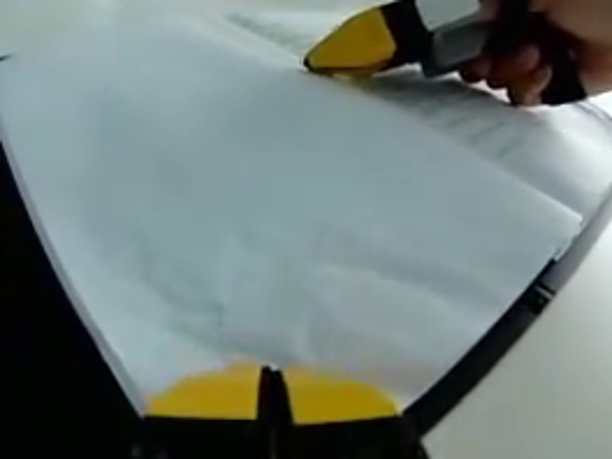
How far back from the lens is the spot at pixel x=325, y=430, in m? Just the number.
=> 0.087
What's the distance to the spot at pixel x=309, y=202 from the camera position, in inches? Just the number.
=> 7.5
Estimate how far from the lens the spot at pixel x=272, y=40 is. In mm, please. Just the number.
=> 314
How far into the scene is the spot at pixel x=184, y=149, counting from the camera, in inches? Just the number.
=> 8.3
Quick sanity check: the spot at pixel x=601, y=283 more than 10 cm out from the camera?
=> yes
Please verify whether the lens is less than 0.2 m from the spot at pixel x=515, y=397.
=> yes
